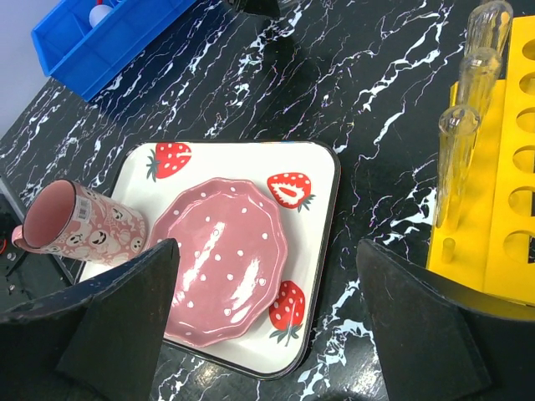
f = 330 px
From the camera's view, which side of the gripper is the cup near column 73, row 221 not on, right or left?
right
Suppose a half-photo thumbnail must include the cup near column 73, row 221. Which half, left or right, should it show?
left
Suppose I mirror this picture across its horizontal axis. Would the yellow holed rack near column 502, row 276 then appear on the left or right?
right
